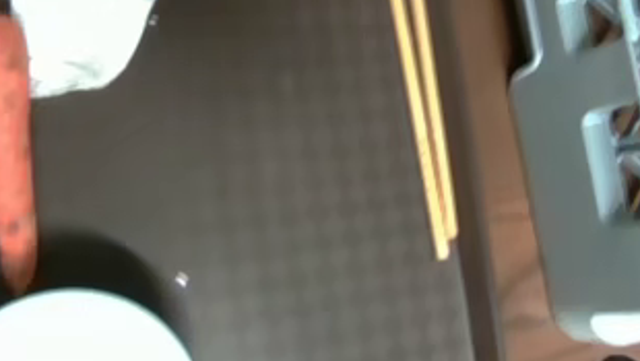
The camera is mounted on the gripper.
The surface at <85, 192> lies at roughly 0.345 m from the camera.
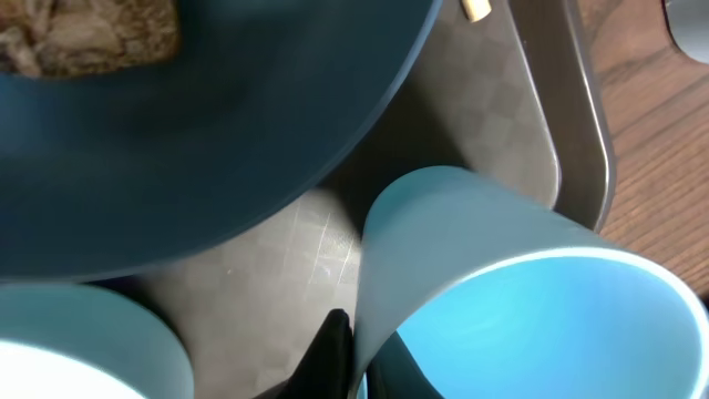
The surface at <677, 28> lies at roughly 0.139 m from the camera.
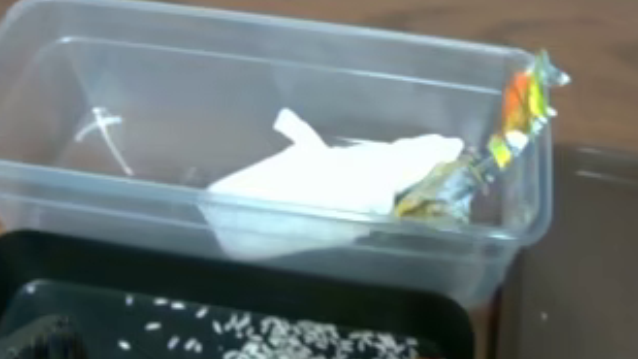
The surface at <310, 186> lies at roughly 0.437 m from the camera.
